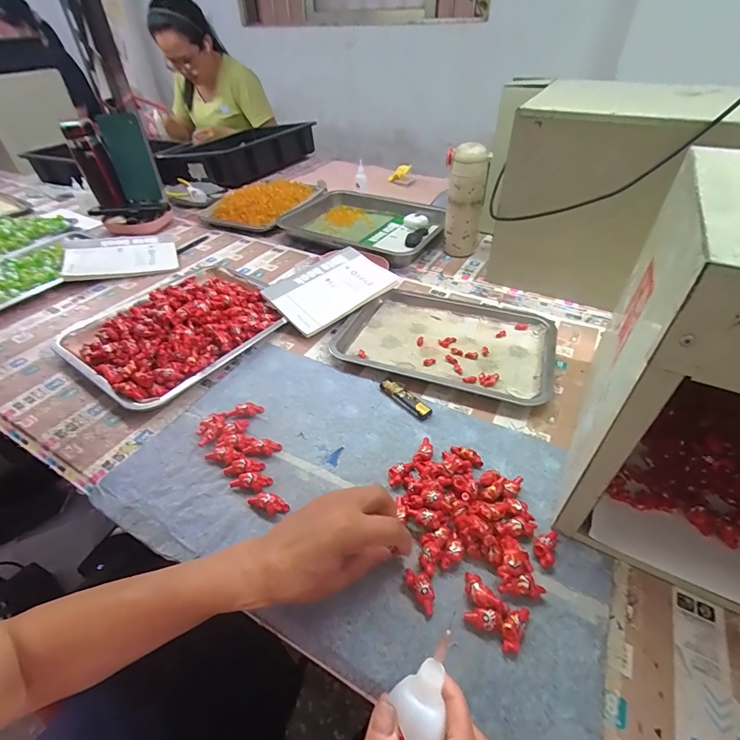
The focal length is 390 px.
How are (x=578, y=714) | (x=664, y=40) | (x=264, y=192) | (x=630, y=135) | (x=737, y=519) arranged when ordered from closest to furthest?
1. (x=578, y=714)
2. (x=737, y=519)
3. (x=630, y=135)
4. (x=264, y=192)
5. (x=664, y=40)

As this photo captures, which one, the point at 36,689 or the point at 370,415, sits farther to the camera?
the point at 370,415

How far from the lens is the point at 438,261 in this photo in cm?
80.7

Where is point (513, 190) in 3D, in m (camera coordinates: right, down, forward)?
(0.228, -0.286, 0.621)

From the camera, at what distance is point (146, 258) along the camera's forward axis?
83.7 centimetres

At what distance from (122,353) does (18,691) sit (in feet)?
1.248

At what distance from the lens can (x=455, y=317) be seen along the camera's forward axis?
0.658m

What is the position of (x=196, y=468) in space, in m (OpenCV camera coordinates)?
(-0.196, 0.112, 0.444)

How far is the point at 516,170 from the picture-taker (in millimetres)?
608

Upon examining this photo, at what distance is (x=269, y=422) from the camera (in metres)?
0.493

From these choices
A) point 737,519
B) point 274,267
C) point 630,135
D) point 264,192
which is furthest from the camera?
point 264,192

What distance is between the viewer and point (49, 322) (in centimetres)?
66.6

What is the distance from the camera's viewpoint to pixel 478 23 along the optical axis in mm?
1769

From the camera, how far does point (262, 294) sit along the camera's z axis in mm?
672

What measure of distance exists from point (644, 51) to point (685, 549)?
2.108 m

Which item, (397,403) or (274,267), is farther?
(274,267)

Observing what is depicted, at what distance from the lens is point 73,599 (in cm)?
32.3

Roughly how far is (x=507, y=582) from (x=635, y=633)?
0.345ft

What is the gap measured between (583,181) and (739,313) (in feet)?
1.425

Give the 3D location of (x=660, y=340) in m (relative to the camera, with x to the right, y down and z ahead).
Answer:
(0.175, -0.018, 0.235)

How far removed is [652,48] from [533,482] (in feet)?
6.931

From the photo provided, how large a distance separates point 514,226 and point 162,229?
801 mm
